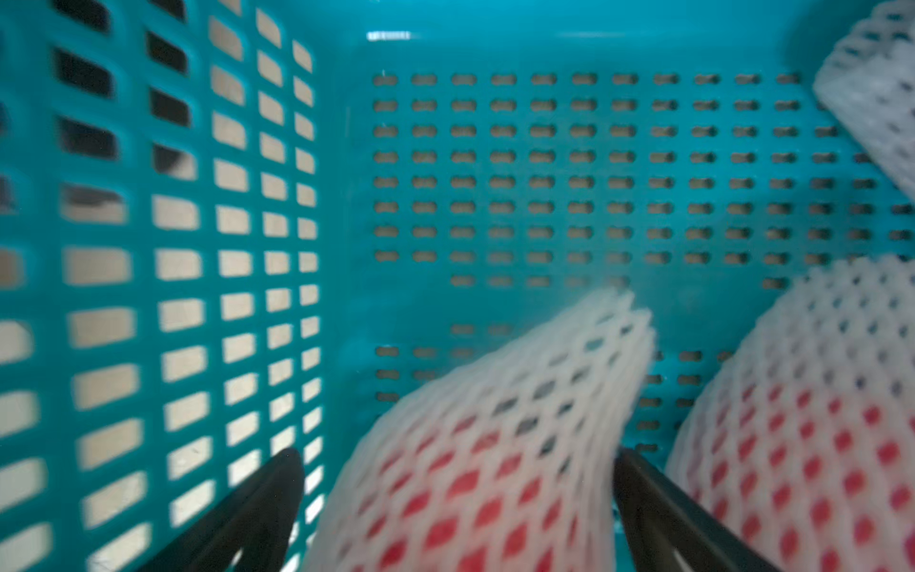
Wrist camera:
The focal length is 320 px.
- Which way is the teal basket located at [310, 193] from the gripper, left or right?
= left
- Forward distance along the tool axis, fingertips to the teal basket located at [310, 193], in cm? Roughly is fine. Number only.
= 5
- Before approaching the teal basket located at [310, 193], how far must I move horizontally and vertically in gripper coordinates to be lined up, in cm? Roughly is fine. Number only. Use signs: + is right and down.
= [-5, -6]
